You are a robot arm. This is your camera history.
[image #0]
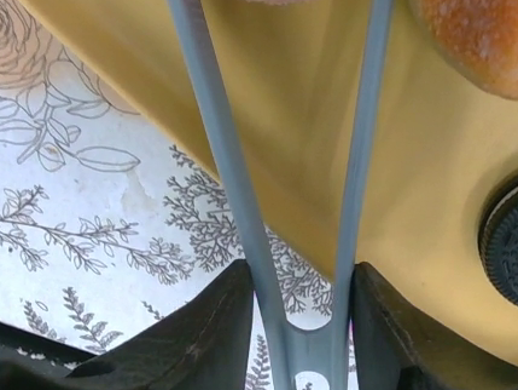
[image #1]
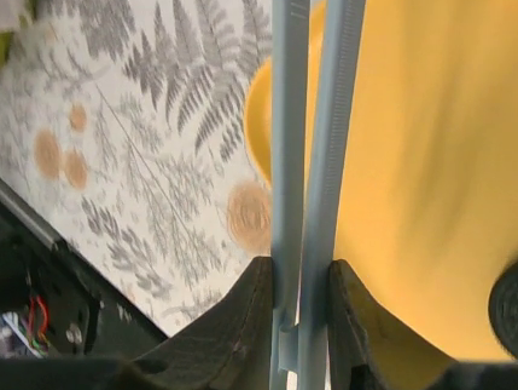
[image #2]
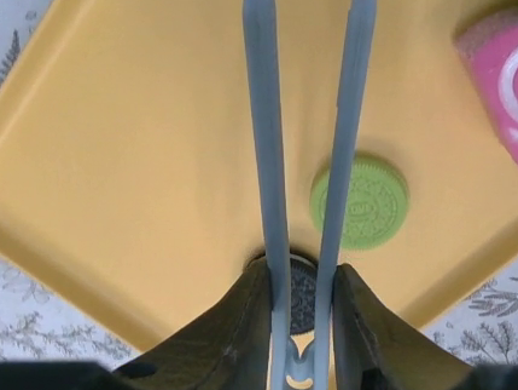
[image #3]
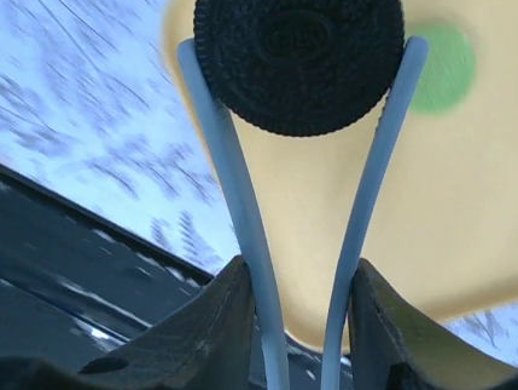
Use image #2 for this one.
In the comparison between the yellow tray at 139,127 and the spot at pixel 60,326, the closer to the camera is the yellow tray at 139,127.
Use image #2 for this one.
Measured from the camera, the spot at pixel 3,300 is 0.305 m away.
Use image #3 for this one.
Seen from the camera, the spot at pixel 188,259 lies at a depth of 0.322 m.
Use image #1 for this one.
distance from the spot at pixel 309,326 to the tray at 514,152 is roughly 0.113 m
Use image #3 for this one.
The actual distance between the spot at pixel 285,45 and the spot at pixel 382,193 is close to 0.189 m.
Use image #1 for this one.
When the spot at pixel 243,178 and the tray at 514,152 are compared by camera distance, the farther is the spot at pixel 243,178.
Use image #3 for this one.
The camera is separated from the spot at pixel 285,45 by 0.108 m.
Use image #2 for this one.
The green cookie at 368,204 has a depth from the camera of 0.234 m.
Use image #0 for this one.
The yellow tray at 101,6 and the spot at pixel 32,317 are 0.122 m apart.
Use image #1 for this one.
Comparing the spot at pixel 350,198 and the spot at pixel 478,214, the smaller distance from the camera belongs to the spot at pixel 478,214.
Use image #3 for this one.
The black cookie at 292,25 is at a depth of 0.105 m.
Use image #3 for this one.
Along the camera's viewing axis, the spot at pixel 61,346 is 0.352 m out.
